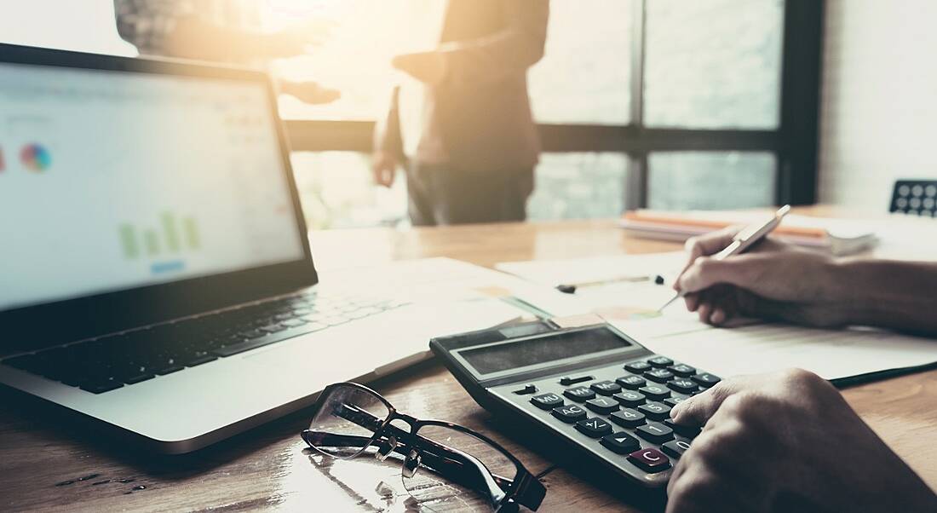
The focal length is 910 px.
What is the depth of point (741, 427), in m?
0.403
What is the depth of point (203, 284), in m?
0.660
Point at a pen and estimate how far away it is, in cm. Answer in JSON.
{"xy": [744, 241], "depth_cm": 72.9}
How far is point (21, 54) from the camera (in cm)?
58.7
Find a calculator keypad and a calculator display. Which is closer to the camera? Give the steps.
Calculator keypad: at (625, 411), depth ≈ 46.2 cm
Calculator display: at (542, 351), depth ≈ 54.3 cm
Compare the depths: 46.2 < 54.3
Closer to the camera: calculator keypad
